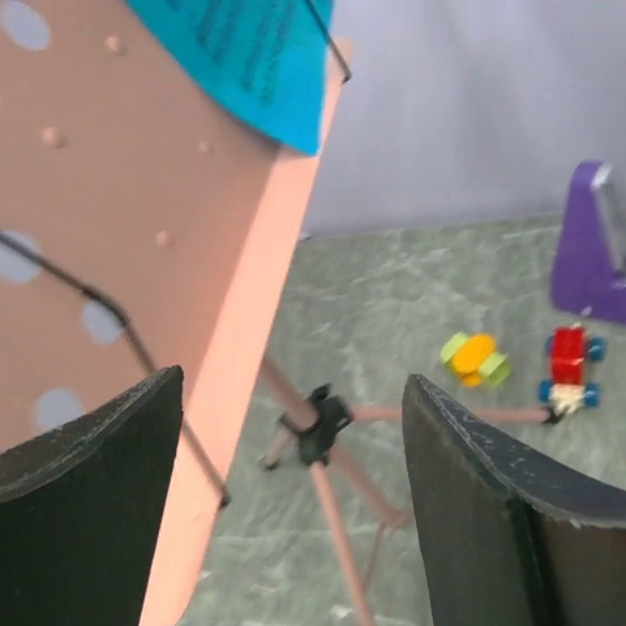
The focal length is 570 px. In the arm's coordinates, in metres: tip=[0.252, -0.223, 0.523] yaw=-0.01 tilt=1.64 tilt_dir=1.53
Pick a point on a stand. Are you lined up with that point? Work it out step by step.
Stand: at (317, 416)
Going straight down, the gripper lands: below the picture
Error right in the picture ≈ -0.109 m
Error up in the picture ≈ 0.166 m
Picture right, in the arm's axes = (cos(yaw), sin(yaw)) = (cos(-0.01), sin(-0.01)) = (1.000, -0.010)
Picture up, in the arm's axes = (-sin(yaw), cos(yaw)) = (0.010, 1.000)
Move = error right * picture right + error up * picture up = -0.109 * (1.000, -0.010) + 0.166 * (0.010, 1.000) = (-0.107, 0.167) m
Goal = tip + move = (0.252, -0.223) + (-0.107, 0.167) = (0.145, -0.056) m
Length of the move = sqrt((-0.107)^2 + 0.167^2) = 0.198 m
Lined up (within 0.02 m)? 0.198 >= 0.02, so no
